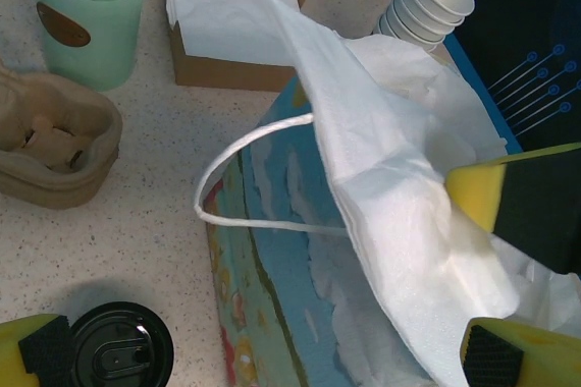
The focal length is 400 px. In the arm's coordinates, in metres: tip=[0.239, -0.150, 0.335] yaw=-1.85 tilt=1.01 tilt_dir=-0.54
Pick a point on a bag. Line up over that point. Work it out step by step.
Bag: at (284, 293)
Where the gripper would land: (135, 380)
Offset right in the picture ≈ 0.072 m
Offset up in the picture ≈ 0.048 m
Picture right, in the arm's axes = (cos(yaw), sin(yaw)) = (cos(-1.85), sin(-1.85)) = (-0.276, -0.961)
Picture up, in the arm's axes = (-sin(yaw), cos(yaw)) = (0.961, -0.276)
Move = offset right × picture right + offset up × picture up = 0.072 × (-0.276, -0.961) + 0.048 × (0.961, -0.276) = (0.026, -0.082) m
Target = tip + move = (0.239, -0.150) + (0.026, -0.082) = (0.265, -0.232) m
Distance to move = √(0.026² + (-0.082)²) = 0.086 m
Lined up already (within 0.02 m)? 0.086 ≥ 0.02, so no
